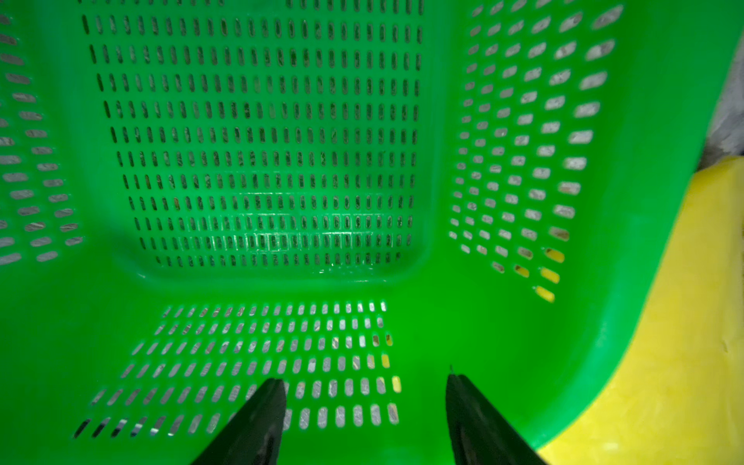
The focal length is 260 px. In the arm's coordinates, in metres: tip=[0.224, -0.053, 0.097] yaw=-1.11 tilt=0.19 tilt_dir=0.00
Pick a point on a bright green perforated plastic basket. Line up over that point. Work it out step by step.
Bright green perforated plastic basket: at (342, 197)
Where the gripper would land: (354, 251)
Offset right in the picture: about -0.009 m
Offset up in the picture: about 0.043 m
Picture right, in the arm's axes = (cos(yaw), sin(yaw)) = (cos(-1.11), sin(-1.11)) = (0.445, -0.896)
Picture up, in the arm's axes = (-sin(yaw), cos(yaw)) = (0.896, 0.445)
Move = offset right * picture right + offset up * picture up = -0.009 * (0.445, -0.896) + 0.043 * (0.896, 0.445) = (0.035, 0.027) m
Target = tip + move = (0.224, -0.053) + (0.035, 0.027) = (0.259, -0.026) m
Distance to move = sqrt(0.035^2 + 0.027^2) = 0.044 m
Lined up to begin with (within 0.02 m)? 0.044 >= 0.02, so no
